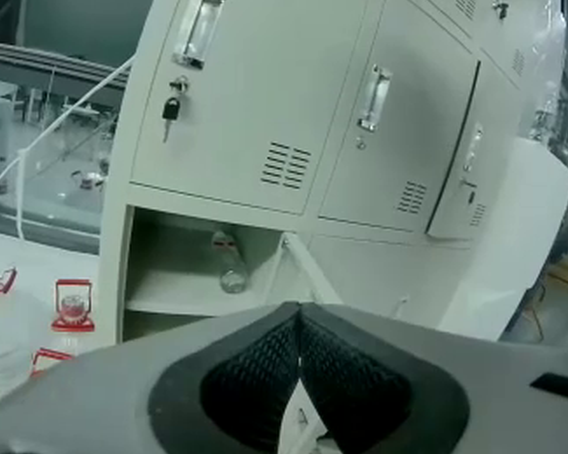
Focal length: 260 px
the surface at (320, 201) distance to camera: 433mm
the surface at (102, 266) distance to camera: 354mm
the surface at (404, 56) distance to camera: 371mm
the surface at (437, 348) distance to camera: 69mm
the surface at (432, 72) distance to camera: 403mm
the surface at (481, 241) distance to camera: 701mm
